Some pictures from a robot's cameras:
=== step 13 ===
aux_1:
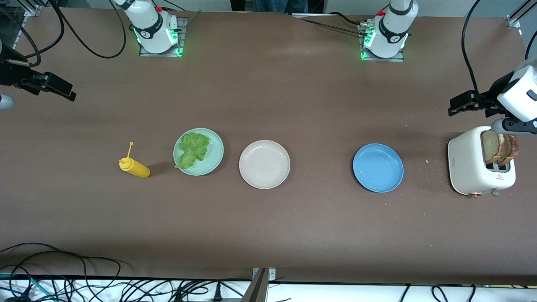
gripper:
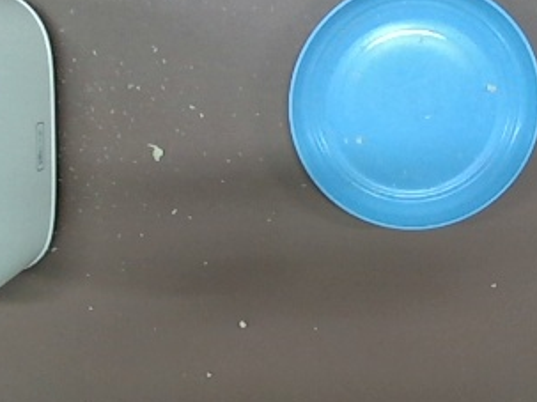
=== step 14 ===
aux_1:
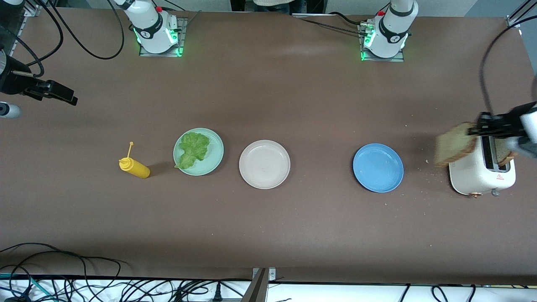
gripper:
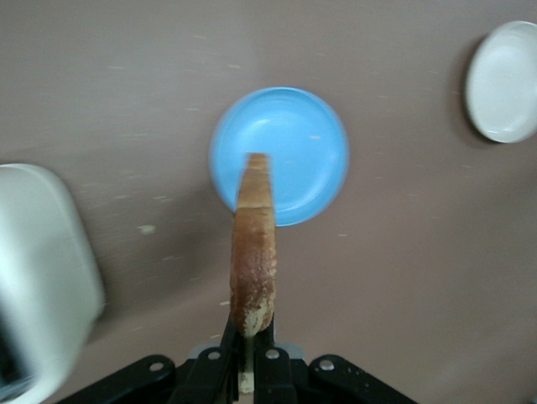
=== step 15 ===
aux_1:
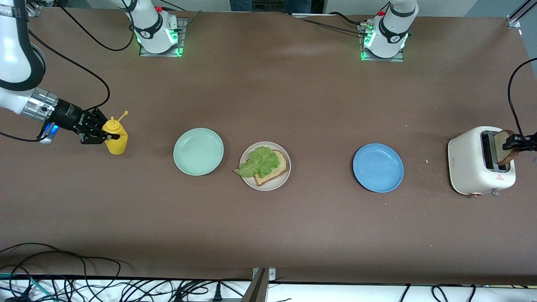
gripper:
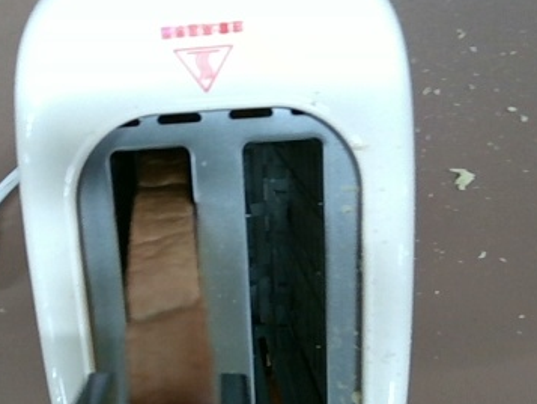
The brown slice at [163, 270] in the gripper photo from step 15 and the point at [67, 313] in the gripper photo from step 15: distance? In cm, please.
roughly 5.3 cm

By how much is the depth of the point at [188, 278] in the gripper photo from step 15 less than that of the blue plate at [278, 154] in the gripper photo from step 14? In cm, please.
33.5 cm

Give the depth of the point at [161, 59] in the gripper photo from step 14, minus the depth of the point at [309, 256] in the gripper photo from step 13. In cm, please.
-17.6 cm

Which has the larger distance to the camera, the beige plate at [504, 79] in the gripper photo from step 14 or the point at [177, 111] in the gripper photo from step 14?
the beige plate at [504, 79] in the gripper photo from step 14

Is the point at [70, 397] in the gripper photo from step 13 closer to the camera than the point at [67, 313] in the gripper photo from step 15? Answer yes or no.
no

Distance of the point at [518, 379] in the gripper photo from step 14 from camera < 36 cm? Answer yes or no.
no

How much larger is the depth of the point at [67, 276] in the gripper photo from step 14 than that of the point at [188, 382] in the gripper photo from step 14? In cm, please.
roughly 25.7 cm

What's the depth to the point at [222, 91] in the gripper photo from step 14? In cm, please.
roughly 44.8 cm

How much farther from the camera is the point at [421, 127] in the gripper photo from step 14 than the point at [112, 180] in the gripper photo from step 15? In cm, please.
37.8 cm

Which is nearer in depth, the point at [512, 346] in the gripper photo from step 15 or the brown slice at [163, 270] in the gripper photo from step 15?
the brown slice at [163, 270] in the gripper photo from step 15

